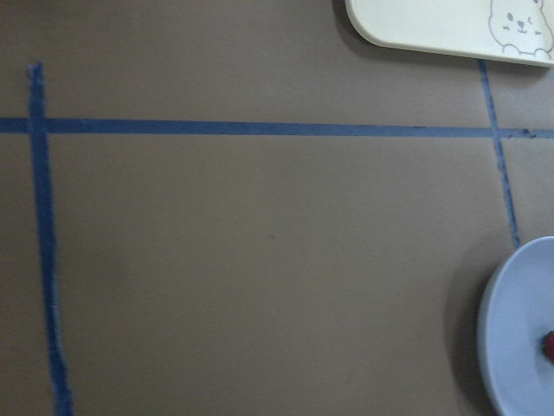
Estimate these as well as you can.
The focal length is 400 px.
Is point (264, 272) nearer than 20cm to the camera or not? (Y/N)
N
What is the distance between point (1, 107) and point (198, 108), measured point to point?
12.1cm
What distance is point (1, 107) from the camera at?
24.3cm
how far point (230, 85) from point (312, 41)
8.6cm
What depth does the camera see point (324, 19) at?
34.3cm
Depth of point (312, 41) from the viewer?
33.5cm
is point (198, 108) further away than 20cm from cam
(Y/N)
Y
From the viewpoint of this shot, is point (230, 85) under 18cm away? (Y/N)
N
